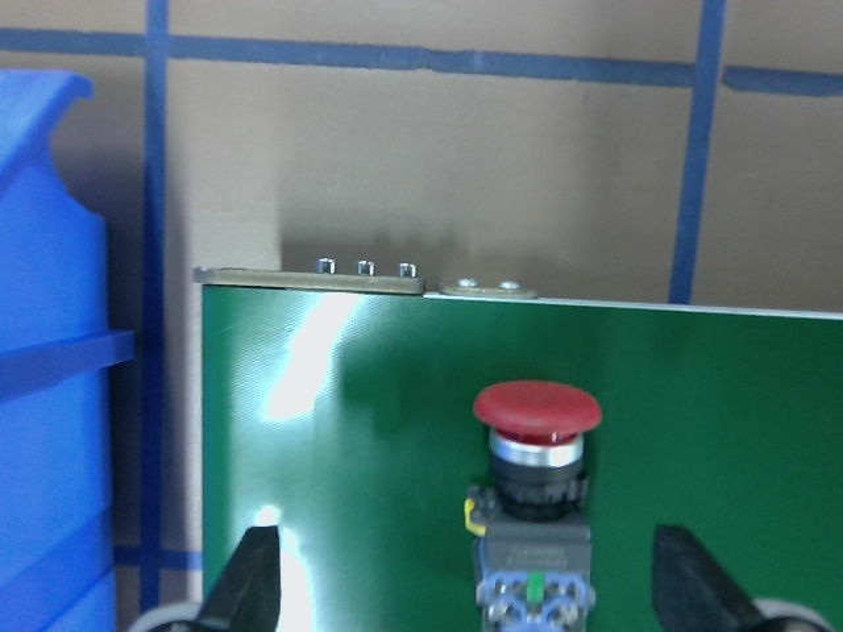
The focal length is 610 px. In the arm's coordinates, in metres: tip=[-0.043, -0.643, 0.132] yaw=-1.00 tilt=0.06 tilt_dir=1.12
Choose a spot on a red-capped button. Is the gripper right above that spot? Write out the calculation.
Red-capped button: pixel (531, 411)
Where the gripper would land: (466, 470)
Error right in the image: about 0.021 m
Error up in the image: about 0.023 m
Image right, in the arm's axes = (cos(yaw), sin(yaw)) = (cos(-1.00), sin(-1.00)) = (0.540, -0.841)
Image up, in the arm's axes = (-sin(yaw), cos(yaw)) = (0.841, 0.540)
Move = error right * image right + error up * image up = 0.021 * (0.540, -0.841) + 0.023 * (0.841, 0.540) = (0.031, -0.005) m
Target = tip + move = (-0.043, -0.643) + (0.031, -0.005) = (-0.012, -0.648) m
Length of the move = sqrt(0.031^2 + (-0.005)^2) = 0.031 m
Lined up (within 0.02 m)? 0.031 >= 0.02, so no
